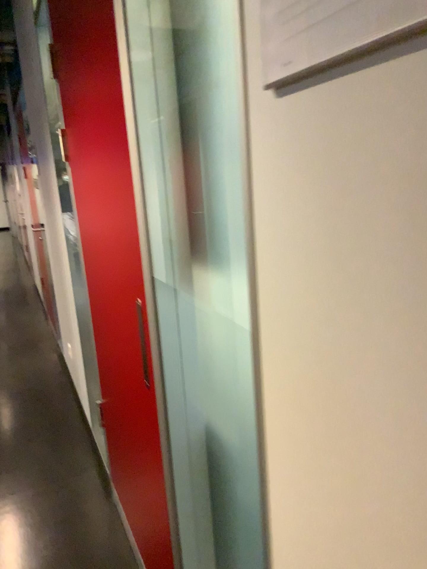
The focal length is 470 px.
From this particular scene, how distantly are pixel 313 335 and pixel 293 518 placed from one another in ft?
0.79

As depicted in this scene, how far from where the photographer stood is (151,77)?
93 centimetres

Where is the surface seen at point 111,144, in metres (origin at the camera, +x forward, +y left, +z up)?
(1.15, 0.25, 0.32)

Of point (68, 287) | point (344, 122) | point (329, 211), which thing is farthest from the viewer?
point (68, 287)

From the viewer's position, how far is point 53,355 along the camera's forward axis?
13.3ft

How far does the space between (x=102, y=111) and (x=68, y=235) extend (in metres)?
1.55

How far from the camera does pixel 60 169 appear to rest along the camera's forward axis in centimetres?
239

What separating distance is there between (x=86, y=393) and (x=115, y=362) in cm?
117

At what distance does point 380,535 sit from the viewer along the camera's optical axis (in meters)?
0.42

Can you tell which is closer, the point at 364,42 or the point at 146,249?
the point at 364,42

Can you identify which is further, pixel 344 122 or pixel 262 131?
pixel 262 131

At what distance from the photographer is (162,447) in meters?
1.15

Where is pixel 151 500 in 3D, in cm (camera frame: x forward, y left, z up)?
(134, 17, -63)

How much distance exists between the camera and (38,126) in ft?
7.48

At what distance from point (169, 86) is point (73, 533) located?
185cm

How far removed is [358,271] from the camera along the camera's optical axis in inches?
15.6

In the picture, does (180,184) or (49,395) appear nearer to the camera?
(180,184)

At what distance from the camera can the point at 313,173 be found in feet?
1.43

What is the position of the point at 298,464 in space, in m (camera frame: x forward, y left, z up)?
(0.53, -0.10, -0.21)

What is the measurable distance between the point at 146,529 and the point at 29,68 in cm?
203

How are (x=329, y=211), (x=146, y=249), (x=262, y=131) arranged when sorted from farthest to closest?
(x=146, y=249)
(x=262, y=131)
(x=329, y=211)

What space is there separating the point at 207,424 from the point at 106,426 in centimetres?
89

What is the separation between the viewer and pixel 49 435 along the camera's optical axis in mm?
2781
